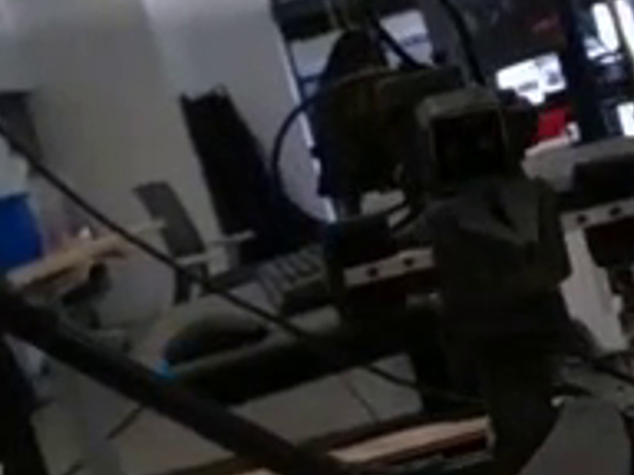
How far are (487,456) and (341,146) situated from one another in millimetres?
241

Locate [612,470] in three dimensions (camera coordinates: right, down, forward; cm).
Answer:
(2.4, 1.9, 8.4)

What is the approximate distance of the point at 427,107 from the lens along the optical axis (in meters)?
0.615

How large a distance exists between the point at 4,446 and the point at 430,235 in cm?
36.7

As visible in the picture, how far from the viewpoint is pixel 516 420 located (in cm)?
73.8

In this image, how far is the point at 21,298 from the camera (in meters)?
0.786

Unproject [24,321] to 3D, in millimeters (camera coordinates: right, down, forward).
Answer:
(-194, 58, 781)

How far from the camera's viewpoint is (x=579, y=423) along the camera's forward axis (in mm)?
94

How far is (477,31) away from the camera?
4.730 feet

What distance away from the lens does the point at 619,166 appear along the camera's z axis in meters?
0.602

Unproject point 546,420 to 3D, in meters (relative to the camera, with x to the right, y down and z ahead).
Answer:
(0.161, 0.129, 0.736)

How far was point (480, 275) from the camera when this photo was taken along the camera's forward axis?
56.5 centimetres

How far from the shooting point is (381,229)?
23.99 inches

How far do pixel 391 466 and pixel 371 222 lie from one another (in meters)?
0.249

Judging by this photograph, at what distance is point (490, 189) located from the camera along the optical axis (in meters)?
0.591
